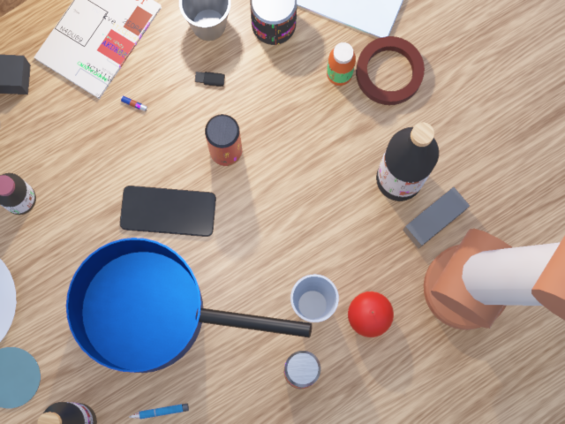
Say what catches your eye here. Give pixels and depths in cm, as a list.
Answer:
- cup (206,16): 188.4 cm

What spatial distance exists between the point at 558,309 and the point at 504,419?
521mm

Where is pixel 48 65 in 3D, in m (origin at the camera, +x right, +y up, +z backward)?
(-0.382, 0.239, -1.861)

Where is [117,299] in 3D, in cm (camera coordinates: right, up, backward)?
(-26.0, -13.9, -180.1)

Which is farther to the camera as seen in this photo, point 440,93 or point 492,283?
point 440,93

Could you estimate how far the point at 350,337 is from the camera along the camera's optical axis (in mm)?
1797

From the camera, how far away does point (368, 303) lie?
1743 mm

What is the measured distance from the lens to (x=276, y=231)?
71.88 inches

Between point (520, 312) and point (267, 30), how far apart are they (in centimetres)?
60.0

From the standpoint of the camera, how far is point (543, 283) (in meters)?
1.269

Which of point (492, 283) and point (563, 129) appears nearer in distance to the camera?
point (492, 283)

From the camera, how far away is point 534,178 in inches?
72.57

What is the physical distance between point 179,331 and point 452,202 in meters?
0.475

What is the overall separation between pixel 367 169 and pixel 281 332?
33.5 centimetres

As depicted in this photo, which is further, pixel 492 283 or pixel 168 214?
pixel 168 214

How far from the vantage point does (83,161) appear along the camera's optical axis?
72.61 inches

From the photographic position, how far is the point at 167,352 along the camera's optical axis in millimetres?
1787

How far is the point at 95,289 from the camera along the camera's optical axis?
1.804 metres
